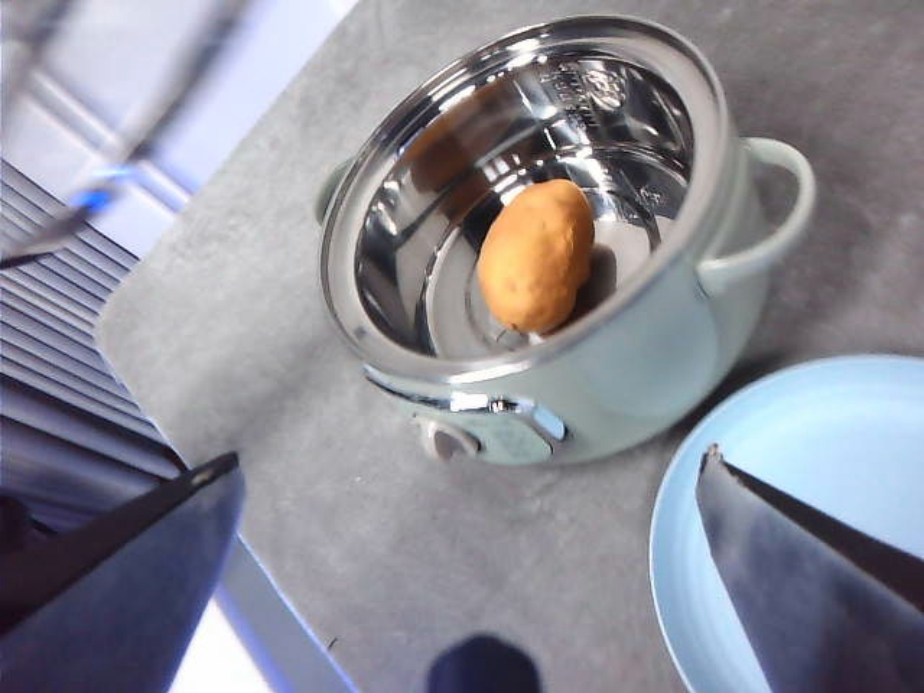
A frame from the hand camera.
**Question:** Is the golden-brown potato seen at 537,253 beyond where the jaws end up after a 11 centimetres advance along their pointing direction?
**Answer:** yes

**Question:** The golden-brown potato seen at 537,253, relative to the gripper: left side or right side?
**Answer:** right

